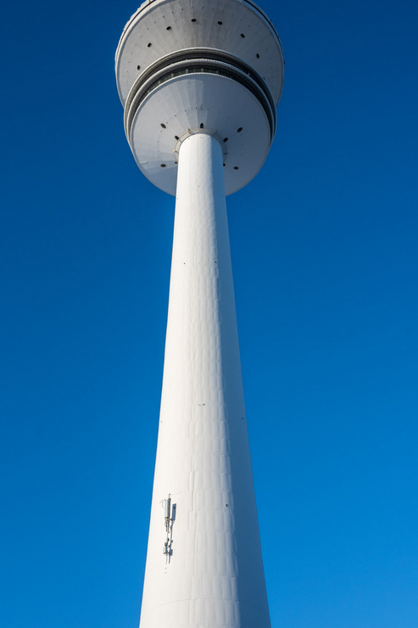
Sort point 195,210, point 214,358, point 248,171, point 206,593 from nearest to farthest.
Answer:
point 206,593 → point 214,358 → point 195,210 → point 248,171

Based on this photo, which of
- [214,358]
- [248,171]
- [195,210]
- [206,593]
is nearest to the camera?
[206,593]

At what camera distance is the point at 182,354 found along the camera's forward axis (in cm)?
3057

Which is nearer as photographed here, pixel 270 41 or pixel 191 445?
pixel 191 445

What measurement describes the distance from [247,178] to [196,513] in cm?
2532

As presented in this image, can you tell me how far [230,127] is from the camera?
40697 mm

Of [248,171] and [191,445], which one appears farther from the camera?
[248,171]

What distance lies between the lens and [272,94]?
43983 millimetres

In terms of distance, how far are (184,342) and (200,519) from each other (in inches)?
333

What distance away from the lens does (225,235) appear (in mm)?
35655

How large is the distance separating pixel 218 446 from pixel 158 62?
2384cm

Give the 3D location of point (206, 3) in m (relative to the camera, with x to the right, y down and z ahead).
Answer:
(-0.15, -17.23, 40.09)

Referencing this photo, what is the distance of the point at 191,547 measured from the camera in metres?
24.8

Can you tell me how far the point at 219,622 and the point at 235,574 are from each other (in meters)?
1.82

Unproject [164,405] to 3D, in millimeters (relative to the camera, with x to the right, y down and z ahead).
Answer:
(-1891, 3915, 29778)

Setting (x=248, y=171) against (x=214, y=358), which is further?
(x=248, y=171)

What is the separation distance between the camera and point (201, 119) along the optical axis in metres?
40.2

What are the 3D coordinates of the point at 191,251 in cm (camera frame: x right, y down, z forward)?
(-87, -302, 3431)

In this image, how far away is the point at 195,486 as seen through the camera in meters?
26.3

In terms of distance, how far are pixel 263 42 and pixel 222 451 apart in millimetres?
26115

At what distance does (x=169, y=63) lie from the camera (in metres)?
40.3

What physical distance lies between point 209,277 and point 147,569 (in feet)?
44.8

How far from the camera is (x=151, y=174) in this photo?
145 feet
